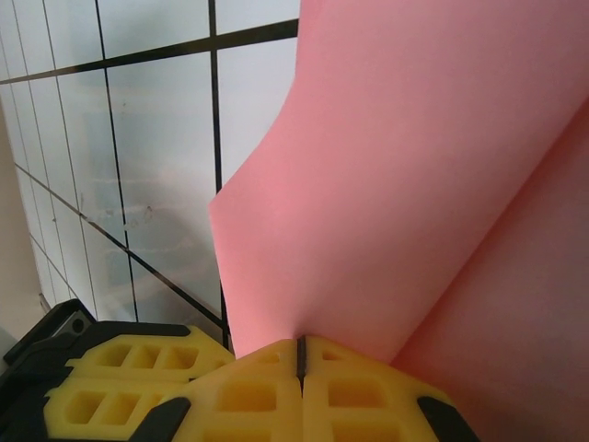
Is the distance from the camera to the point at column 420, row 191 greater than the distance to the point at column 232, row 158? No
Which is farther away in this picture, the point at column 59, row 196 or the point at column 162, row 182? point at column 59, row 196
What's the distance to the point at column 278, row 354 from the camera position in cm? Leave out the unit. 8
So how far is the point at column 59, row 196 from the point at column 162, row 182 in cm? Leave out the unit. 23
